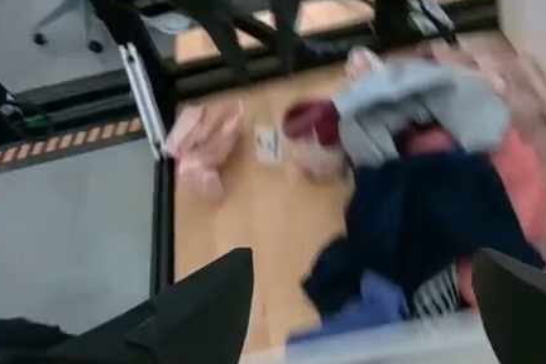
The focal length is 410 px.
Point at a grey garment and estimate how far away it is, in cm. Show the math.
Pixel: (415, 91)
Endpoints: (340, 119), (498, 98)
Size in the image = √((498 - 340)² + (119 - 98)²) = 159 px
Physical size ≈ 16.0 cm
Distance = focal length · physical size / size in the image = 410 · 16.0 / 159 = 41.3 cm
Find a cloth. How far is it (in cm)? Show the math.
Pixel: (429, 214)
Endpoints: (398, 160), (425, 281)
Size in the image = √((425 - 398)² + (281 - 160)²) = 124 px
Physical size ≈ 11.1 cm
Distance = focal length · physical size / size in the image = 410 · 11.1 / 124 = 36.7 cm
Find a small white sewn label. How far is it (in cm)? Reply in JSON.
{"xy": [267, 134], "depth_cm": 56.3}
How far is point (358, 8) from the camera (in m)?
0.704
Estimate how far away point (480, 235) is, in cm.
33.9
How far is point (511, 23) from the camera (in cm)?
56.5
